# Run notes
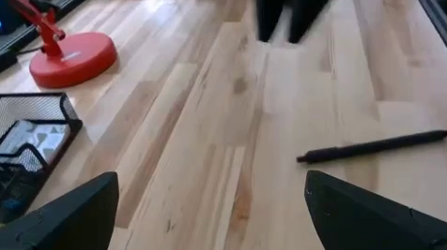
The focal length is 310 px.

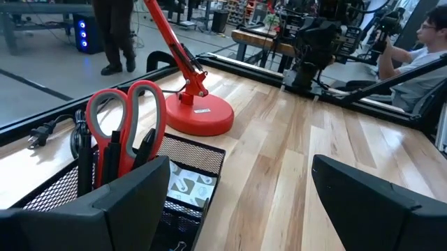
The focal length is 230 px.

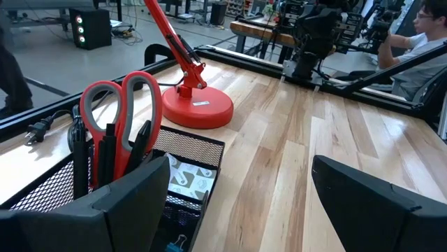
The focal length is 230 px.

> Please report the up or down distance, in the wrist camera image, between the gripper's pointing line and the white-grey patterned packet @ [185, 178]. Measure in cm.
down by 10.6 centimeters
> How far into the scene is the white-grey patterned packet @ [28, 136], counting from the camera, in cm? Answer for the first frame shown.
about 38.1 centimeters
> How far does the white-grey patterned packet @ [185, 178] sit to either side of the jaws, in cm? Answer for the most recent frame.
left by 6.1 centimeters
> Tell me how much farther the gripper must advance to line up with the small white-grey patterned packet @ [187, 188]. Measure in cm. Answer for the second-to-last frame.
about 15.1 centimeters
